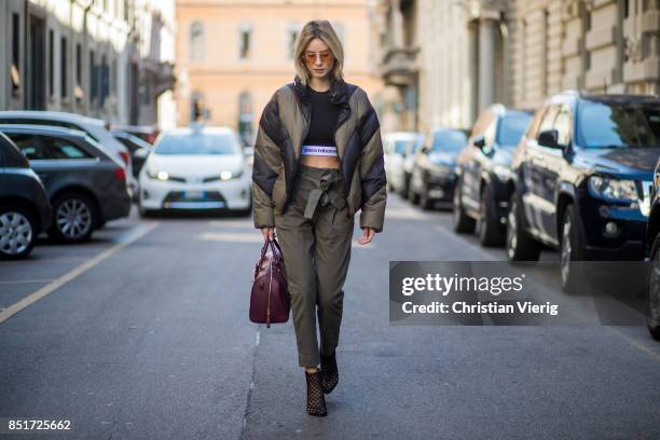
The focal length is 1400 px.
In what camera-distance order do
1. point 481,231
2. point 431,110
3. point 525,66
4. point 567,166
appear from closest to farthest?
point 567,166 → point 481,231 → point 525,66 → point 431,110

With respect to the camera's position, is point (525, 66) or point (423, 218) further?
point (525, 66)

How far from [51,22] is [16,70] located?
5.17 m

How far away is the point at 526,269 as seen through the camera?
47.6 ft

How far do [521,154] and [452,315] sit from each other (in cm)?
490

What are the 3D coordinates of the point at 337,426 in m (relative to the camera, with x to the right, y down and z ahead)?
(0.03, 0.98, 6.65)

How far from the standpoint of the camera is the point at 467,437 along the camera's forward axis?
6418 mm

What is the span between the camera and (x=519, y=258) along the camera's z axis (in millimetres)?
14922

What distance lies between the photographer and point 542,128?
14477 mm

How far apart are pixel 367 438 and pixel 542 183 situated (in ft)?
24.8

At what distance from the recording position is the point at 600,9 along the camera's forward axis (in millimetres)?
28672

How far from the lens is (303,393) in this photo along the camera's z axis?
7.46m

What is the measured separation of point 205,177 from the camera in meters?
23.2

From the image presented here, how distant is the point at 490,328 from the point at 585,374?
1.92 metres

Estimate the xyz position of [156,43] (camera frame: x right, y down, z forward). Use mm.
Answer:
(-8267, -8422, 66875)

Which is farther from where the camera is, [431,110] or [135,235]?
[431,110]

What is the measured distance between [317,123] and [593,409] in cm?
201

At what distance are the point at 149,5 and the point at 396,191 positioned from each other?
29754 millimetres

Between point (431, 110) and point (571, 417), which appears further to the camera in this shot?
point (431, 110)

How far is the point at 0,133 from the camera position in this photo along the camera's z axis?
15344 millimetres

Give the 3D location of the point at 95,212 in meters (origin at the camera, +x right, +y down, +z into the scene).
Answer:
(-3.04, -0.09, 18.17)

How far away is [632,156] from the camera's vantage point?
40.2ft

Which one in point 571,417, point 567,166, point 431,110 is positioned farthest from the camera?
point 431,110
